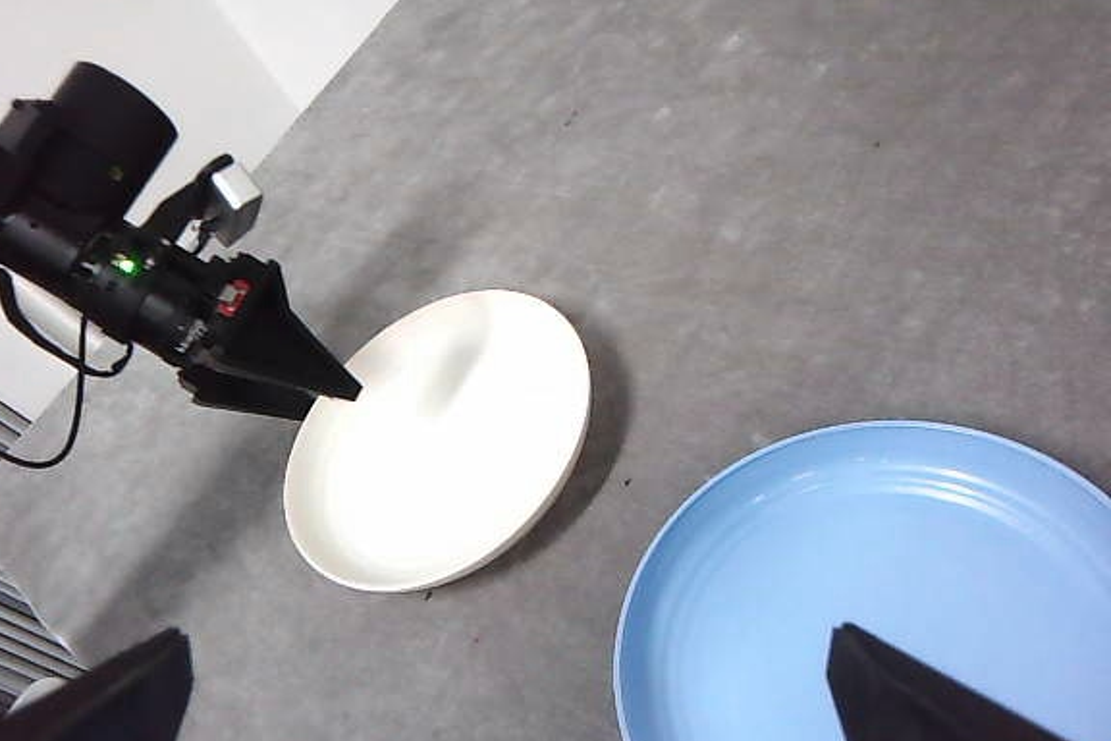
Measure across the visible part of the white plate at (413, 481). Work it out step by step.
True size ≈ 19.5 cm
Opposite edges: (332, 579), (550, 307)
Apparent size = sqrt((550 - 332)^2 + (579 - 307)^2) = 349 px
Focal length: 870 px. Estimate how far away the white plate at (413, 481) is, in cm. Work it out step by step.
Depth = focal length * true size / apparent size = 870 * 19.5 / 349 = 48.6 cm
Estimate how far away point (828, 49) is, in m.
0.55
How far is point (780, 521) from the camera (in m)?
0.38
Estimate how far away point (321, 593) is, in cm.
49.7
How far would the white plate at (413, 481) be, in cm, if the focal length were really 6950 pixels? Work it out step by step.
Depth = focal length * true size / apparent size = 6950 * 19.5 / 349 = 388.3 cm
